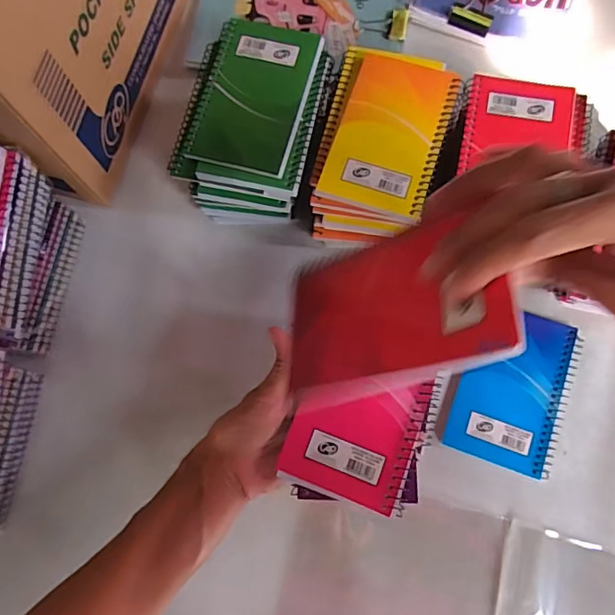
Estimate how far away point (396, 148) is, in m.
0.392
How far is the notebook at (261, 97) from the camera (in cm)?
40.7
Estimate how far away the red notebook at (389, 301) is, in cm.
24.5
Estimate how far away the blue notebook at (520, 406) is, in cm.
42.0
